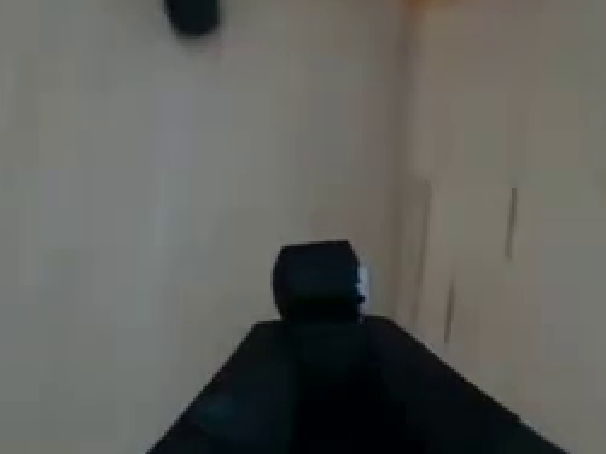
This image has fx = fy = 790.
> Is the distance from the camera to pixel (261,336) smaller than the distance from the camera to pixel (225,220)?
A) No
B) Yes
B) Yes
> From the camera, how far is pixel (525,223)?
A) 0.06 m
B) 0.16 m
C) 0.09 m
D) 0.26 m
B) 0.16 m
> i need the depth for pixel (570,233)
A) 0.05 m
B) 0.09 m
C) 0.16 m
C) 0.16 m
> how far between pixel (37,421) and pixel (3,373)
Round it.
0.01 m
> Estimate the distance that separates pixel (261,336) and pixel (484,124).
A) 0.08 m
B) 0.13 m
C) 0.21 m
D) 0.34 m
A) 0.08 m
